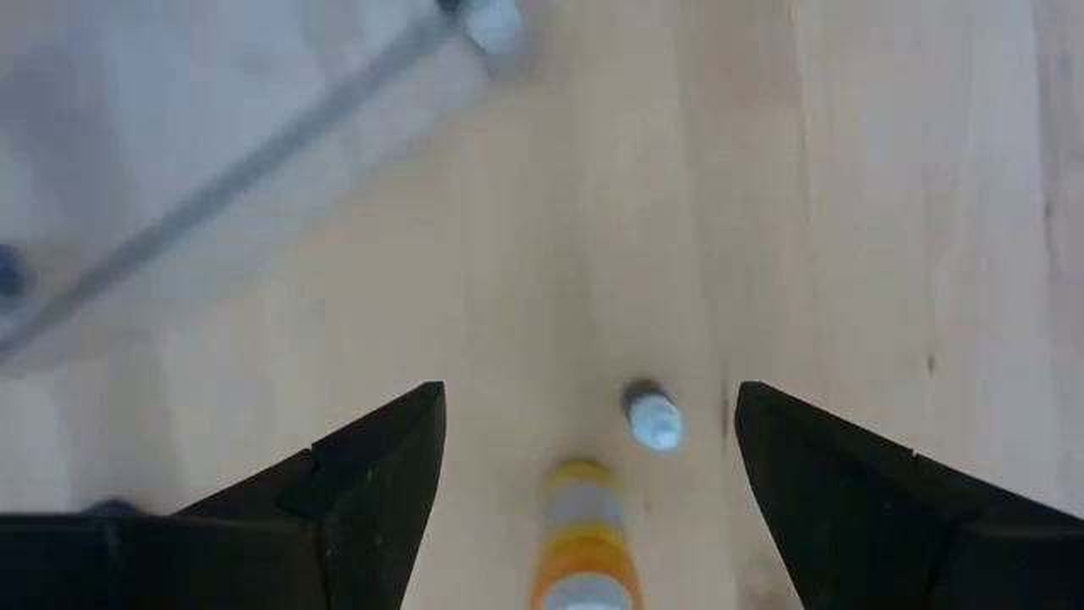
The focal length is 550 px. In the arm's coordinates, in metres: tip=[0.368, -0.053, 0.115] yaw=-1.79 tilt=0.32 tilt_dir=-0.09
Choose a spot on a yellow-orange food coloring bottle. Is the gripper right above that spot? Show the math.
Yellow-orange food coloring bottle: pixel (581, 541)
Spot straight below the gripper: (585, 346)
Gap right in the picture ≈ -0.003 m
Gap up in the picture ≈ -0.053 m
Picture right, in the arm's axes = (cos(yaw), sin(yaw)) = (cos(-1.79), sin(-1.79)) = (-0.217, -0.976)
Picture up, in the arm's axes = (-sin(yaw), cos(yaw)) = (0.976, -0.217)
Move = gap right × picture right + gap up × picture up = -0.003 × (-0.217, -0.976) + (-0.053) × (0.976, -0.217) = (-0.051, 0.014) m
New position = tip + move = (0.368, -0.053) + (-0.051, 0.014) = (0.317, -0.039) m
Distance to move = √((-0.051)² + 0.014²) = 0.053 m
Lined up (within 0.02 m)? 0.053 ≥ 0.02, so no
